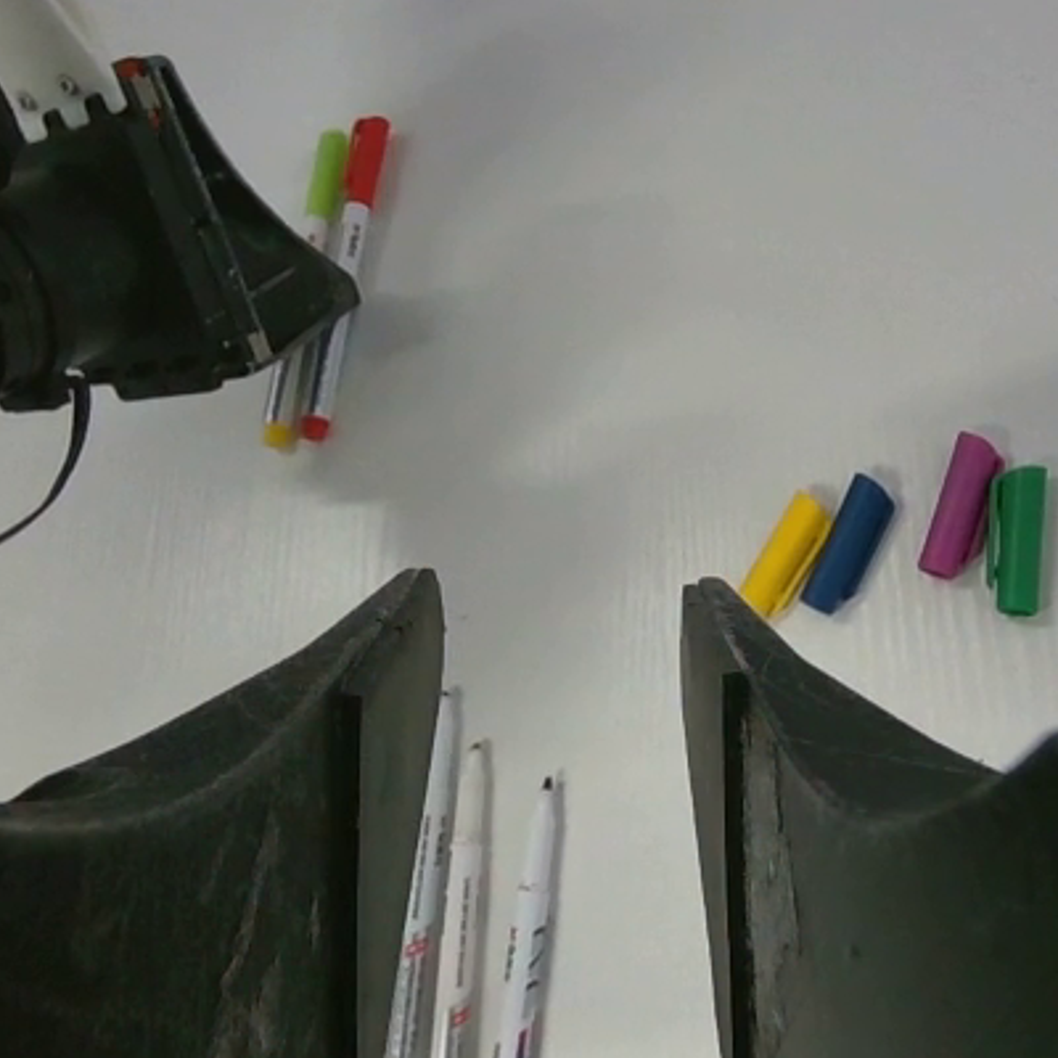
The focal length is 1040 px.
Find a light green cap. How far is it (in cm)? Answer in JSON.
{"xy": [331, 146], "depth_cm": 44.1}
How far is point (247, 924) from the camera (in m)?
0.067
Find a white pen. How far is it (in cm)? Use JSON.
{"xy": [525, 953], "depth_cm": 30.2}
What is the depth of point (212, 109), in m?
0.494
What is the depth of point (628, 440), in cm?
35.0
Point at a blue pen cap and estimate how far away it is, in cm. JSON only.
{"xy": [866, 511], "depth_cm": 30.3}
